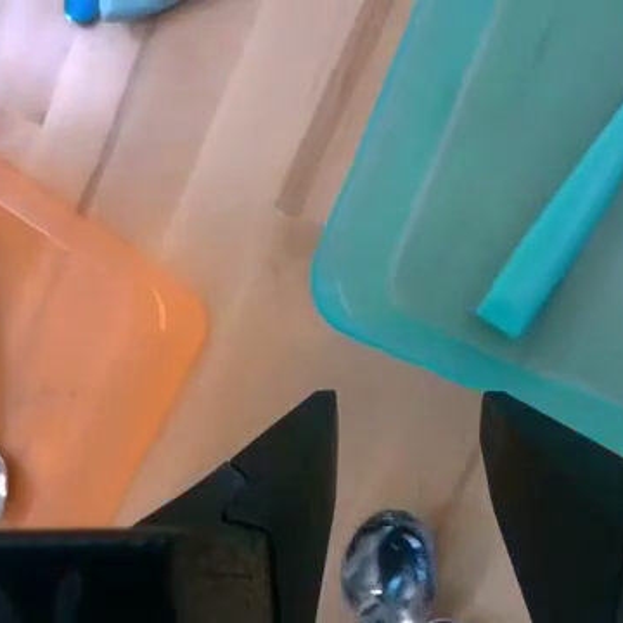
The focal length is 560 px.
To place a caption next to the light blue handle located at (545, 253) outside the gap between the light blue handle and the gripper, should it sit to the left or right of the light blue handle?

Right

If the photo were mistakenly rotated 180 degrees and then flipped top-to-bottom, which side of centre would the light blue handle be on, left or right?

Left

